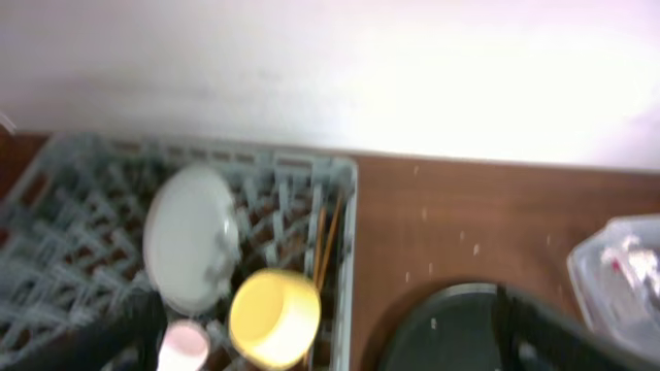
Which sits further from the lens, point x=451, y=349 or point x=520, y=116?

point x=520, y=116

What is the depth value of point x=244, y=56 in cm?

50.7

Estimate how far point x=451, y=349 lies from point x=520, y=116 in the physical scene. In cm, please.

41.0

